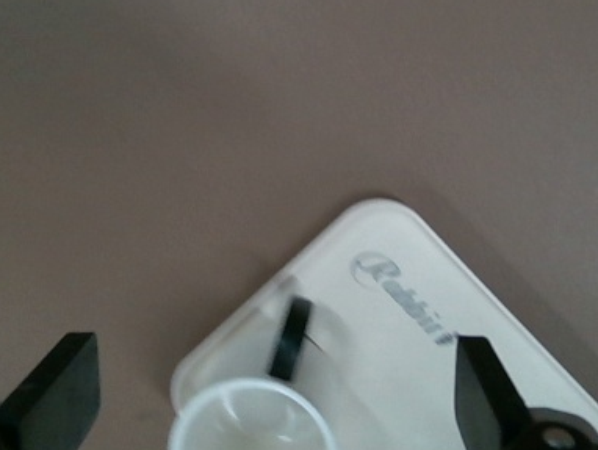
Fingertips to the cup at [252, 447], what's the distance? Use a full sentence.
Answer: From the end effector fingertips to the cup at [252, 447] it is 28.2 centimeters.
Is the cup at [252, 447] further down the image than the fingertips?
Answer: Yes.
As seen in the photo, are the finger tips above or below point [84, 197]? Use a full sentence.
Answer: In the photo, the finger tips are below point [84, 197].
